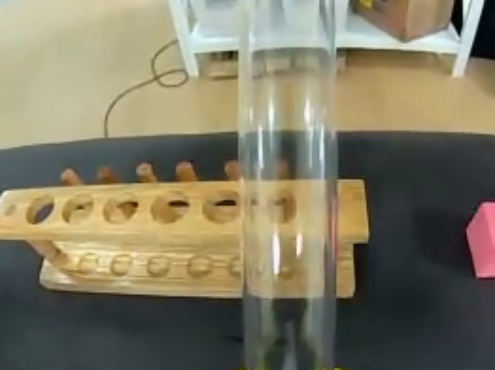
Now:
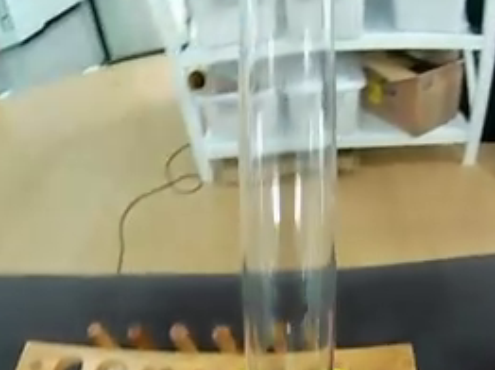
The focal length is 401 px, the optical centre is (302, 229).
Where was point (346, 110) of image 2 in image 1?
[338, 12]
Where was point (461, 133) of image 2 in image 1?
[452, 44]
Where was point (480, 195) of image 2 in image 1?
[467, 106]
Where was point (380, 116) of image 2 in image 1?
[369, 19]
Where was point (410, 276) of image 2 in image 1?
[377, 142]
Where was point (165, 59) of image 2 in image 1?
out of view
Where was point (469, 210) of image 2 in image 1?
[453, 119]
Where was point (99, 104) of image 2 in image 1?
[85, 6]
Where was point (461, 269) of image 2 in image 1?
[428, 141]
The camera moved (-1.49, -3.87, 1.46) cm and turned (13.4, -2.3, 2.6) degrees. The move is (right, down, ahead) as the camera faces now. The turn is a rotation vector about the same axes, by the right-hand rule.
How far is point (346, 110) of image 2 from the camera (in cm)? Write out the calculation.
Same point in image 1: (338, 12)
Lens distortion: too large to triangulate
Estimated depth ~ 146.4 cm
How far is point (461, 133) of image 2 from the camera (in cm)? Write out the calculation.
Same point in image 1: (452, 44)
Lens distortion: too large to triangulate
Estimated depth ~ 153.9 cm
